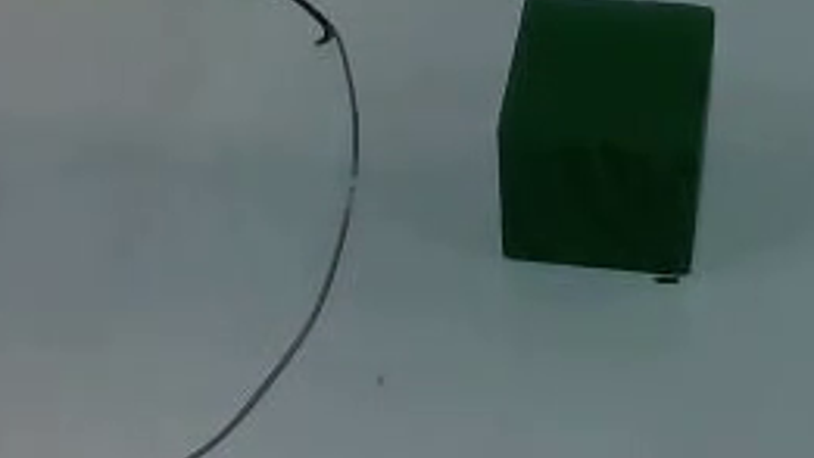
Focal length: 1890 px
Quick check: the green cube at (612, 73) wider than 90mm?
no
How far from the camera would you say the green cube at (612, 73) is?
Roughly 46.0cm from the viewpoint.
